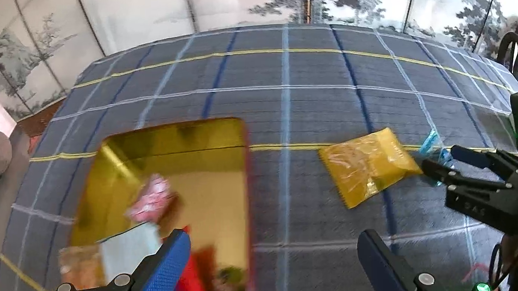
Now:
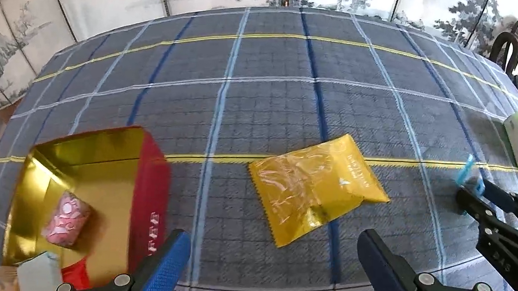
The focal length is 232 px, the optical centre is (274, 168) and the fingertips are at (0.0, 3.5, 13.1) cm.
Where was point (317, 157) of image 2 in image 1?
[370, 143]
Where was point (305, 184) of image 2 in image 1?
[365, 161]
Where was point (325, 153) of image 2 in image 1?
[374, 140]
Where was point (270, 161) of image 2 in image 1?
[335, 147]
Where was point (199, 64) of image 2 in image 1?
[256, 73]
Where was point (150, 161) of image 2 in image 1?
[248, 145]
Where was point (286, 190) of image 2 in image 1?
[350, 166]
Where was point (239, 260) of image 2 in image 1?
[320, 221]
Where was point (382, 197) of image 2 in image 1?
[419, 170]
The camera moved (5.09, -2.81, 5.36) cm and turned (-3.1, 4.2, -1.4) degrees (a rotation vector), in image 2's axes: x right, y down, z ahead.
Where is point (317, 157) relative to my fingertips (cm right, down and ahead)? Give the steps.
Same point in image 1: (370, 143)
Lens distortion: too large to triangulate
Depth by eye ≈ 17.9 cm
Right of the camera = (x - centre x) * depth / focal length = (317 - 274) * 17.9 / 232 = 3.3 cm
Down from the camera = (y - centre y) * depth / focal length = (157 - 168) * 17.9 / 232 = -0.8 cm
Offset = (right, down, depth) - fingertips = (3.3, -0.8, 17.9) - (0.0, 3.5, 13.1) = (3.3, -4.3, 4.8) cm
If I closed now, would that point be between the fingertips? no
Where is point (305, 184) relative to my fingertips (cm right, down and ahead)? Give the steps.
Same point in image 1: (365, 161)
Lens distortion: too large to triangulate
Depth by eye ≈ 16.8 cm
Right of the camera = (x - centre x) * depth / focal length = (305 - 274) * 16.8 / 232 = 2.2 cm
Down from the camera = (y - centre y) * depth / focal length = (184 - 168) * 16.8 / 232 = 1.2 cm
Offset = (right, down, depth) - fingertips = (2.2, 1.2, 16.8) - (0.0, 3.5, 13.1) = (2.2, -2.3, 3.7) cm
If I closed now, would that point be between the fingertips? no
